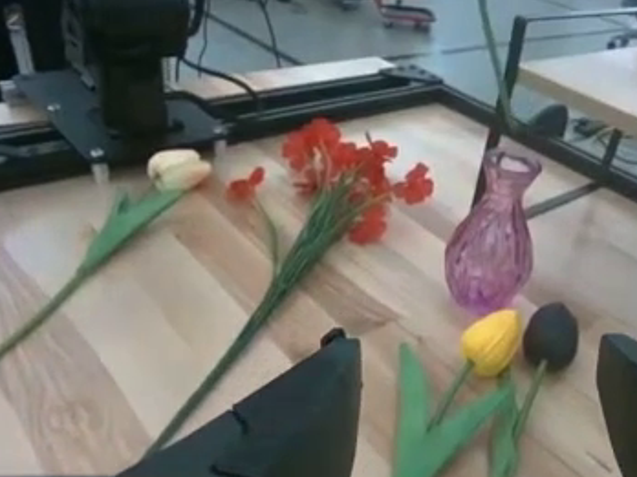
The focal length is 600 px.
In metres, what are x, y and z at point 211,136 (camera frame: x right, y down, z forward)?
(-0.093, -0.092, 0.564)

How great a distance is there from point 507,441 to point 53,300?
0.290 m

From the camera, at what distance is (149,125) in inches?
21.70

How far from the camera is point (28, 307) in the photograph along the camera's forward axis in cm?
39.8

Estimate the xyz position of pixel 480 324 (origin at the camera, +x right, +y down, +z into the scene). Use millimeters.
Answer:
(100, 53, 355)

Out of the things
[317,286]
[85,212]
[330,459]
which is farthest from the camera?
[85,212]

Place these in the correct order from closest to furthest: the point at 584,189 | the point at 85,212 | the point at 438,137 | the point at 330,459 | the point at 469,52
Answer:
the point at 330,459 → the point at 85,212 → the point at 584,189 → the point at 438,137 → the point at 469,52

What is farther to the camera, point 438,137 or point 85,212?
point 438,137

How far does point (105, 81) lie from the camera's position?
0.527 m

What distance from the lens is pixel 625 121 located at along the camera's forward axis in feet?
1.142

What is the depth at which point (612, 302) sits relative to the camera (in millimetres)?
421

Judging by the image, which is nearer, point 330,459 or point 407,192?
point 330,459

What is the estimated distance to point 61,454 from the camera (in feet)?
1.014

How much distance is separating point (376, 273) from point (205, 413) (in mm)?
166

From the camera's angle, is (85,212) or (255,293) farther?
(85,212)

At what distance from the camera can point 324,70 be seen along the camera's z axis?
0.792 m

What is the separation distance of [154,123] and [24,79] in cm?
18.0

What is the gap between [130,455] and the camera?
1.013 ft

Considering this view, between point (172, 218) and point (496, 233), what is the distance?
255 millimetres

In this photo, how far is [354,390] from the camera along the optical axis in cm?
9.5

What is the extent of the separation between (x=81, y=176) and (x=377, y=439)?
355 millimetres

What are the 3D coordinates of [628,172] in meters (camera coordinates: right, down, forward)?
(0.323, -0.070, 0.576)

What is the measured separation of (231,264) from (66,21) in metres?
0.252
